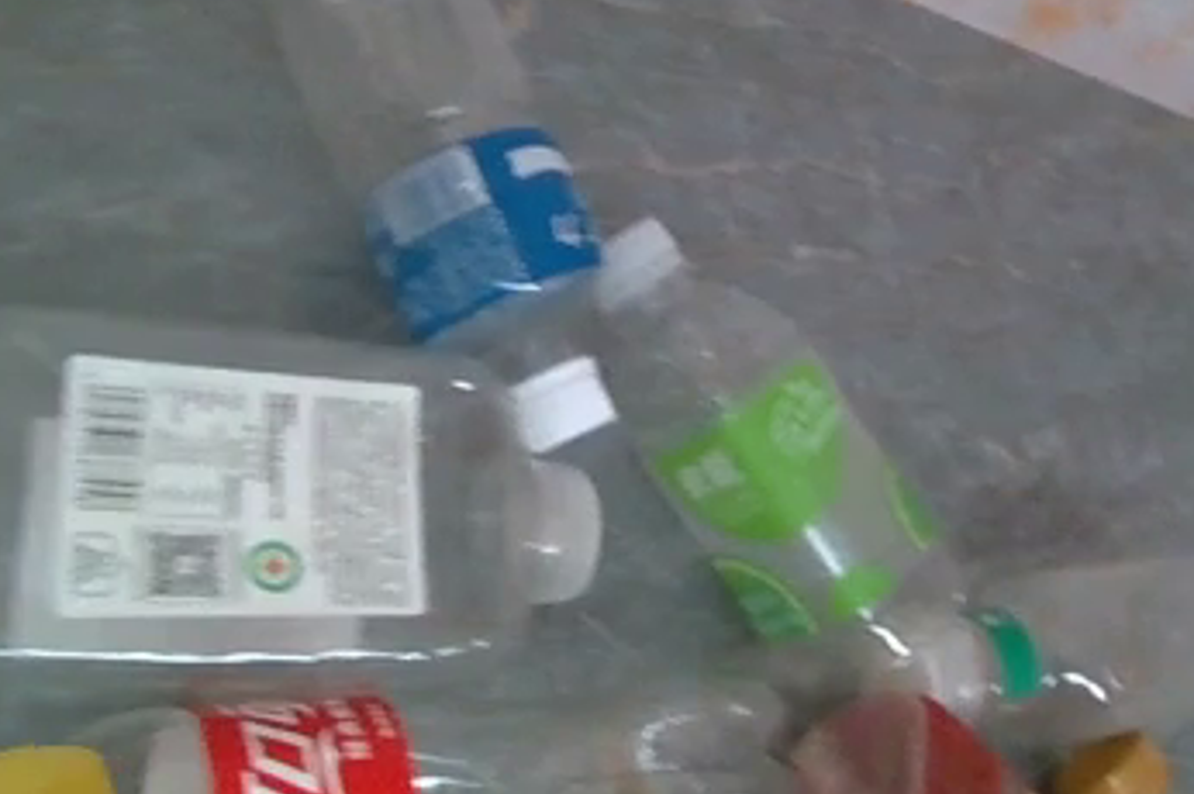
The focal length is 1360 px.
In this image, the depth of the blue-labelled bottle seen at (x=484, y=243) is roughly 378 mm.
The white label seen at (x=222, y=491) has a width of 58 mm.
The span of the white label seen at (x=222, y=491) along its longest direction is 83 mm.
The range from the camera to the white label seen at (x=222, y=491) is 317 mm.
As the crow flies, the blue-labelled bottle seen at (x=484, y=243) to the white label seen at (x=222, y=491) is 98 mm.
